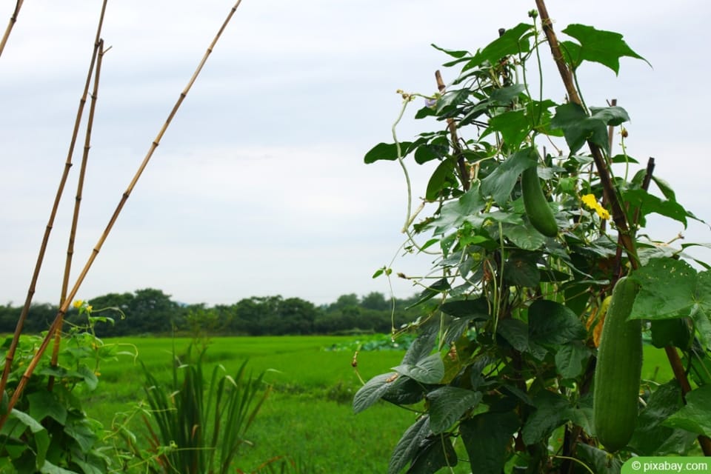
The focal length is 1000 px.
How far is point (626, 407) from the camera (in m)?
1.713
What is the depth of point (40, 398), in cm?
272.6
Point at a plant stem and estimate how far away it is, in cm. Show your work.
Pixel: (454, 140)
Opposite edges: (436, 70), (467, 190)
Size in pixels = sqrt((467 - 436)^2 + (190 - 70)^2) = 124 px
Actual size: about 30.3 cm
Depth = focal length * actual size / size in pixels = 1000 * 30.3 / 124 = 244.4 cm
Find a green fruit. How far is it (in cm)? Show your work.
Pixel: (618, 370)
Opposite edges: (612, 450), (625, 277)
Size in pixels = sqrt((625 - 612)^2 + (450 - 277)^2) = 173 px
Actual size: about 30.0 cm
Depth = focal length * actual size / size in pixels = 1000 * 30.0 / 173 = 173.4 cm
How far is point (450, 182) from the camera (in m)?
2.550
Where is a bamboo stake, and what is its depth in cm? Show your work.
Pixel: (77, 208)
Opposite edges: (50, 389), (101, 39)
Size in pixels = sqrt((101 - 50)^2 + (389 - 39)^2) = 354 px
Actual size: about 75.6 cm
Depth = focal length * actual size / size in pixels = 1000 * 75.6 / 354 = 213.6 cm
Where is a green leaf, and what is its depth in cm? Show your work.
Pixel: (601, 46)
Opposite edges: (563, 30), (648, 64)
Size in pixels = sqrt((648 - 563)^2 + (64 - 30)^2) = 92 px
Actual size: about 17.4 cm
Depth = focal length * actual size / size in pixels = 1000 * 17.4 / 92 = 189.1 cm
